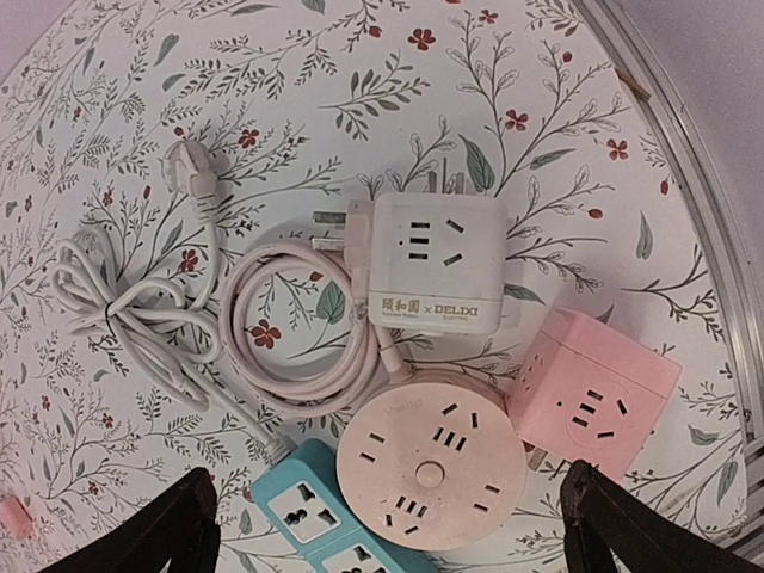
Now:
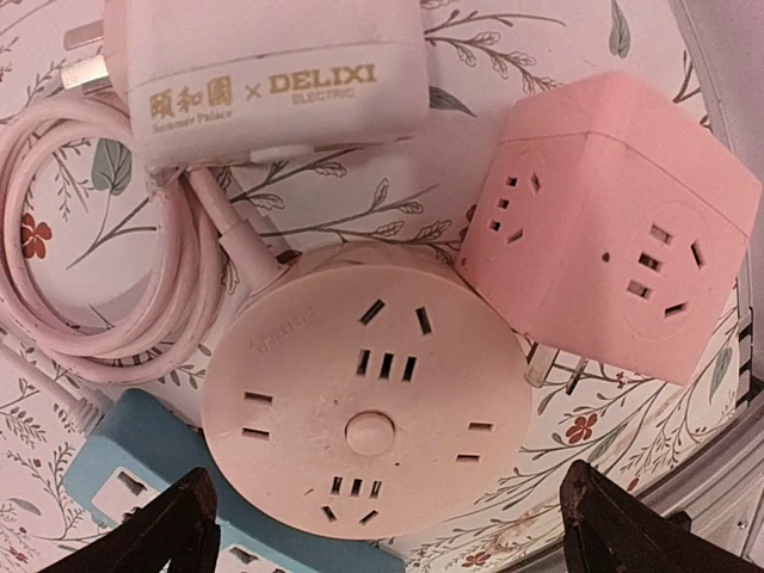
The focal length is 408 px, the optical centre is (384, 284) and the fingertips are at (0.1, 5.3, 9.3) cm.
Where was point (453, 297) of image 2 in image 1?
[491, 412]
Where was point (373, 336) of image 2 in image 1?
[446, 421]
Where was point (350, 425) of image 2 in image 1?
[420, 466]
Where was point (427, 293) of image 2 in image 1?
[480, 406]
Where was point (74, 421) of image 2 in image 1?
[270, 450]
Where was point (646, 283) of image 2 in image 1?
[584, 419]
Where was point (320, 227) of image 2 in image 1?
[452, 361]
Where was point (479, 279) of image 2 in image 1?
[511, 406]
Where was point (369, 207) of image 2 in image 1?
[480, 353]
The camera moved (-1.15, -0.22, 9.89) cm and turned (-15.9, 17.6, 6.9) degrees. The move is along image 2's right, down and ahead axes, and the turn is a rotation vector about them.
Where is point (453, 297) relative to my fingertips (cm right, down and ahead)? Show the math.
Same point in image 1: (491, 412)
Lens distortion: too large to triangulate
Estimated depth ~ 10.3 cm
Right of the camera = (x - centre x) * depth / focal length = (453 - 384) * 10.3 / 408 = 1.7 cm
Down from the camera = (y - centre y) * depth / focal length = (297 - 284) * 10.3 / 408 = 0.3 cm
From the fingertips = (right, down, depth) - fingertips = (1.7, 0.3, 10.3) - (0.1, 5.3, 9.3) = (1.6, -5.0, 1.0) cm
Between the fingers? no
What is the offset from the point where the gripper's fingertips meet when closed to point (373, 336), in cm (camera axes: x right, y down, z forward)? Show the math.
Same point in image 1: (446, 421)
Lens distortion: too large to triangulate
Estimated depth ~ 10.4 cm
Right of the camera = (x - centre x) * depth / focal length = (373 - 384) * 10.4 / 408 = -0.3 cm
Down from the camera = (y - centre y) * depth / focal length = (336 - 284) * 10.4 / 408 = 1.3 cm
From the fingertips = (right, down, depth) - fingertips = (-0.3, 1.3, 10.4) - (0.1, 5.3, 9.3) = (-0.4, -4.0, 1.1) cm
Between the fingers? no
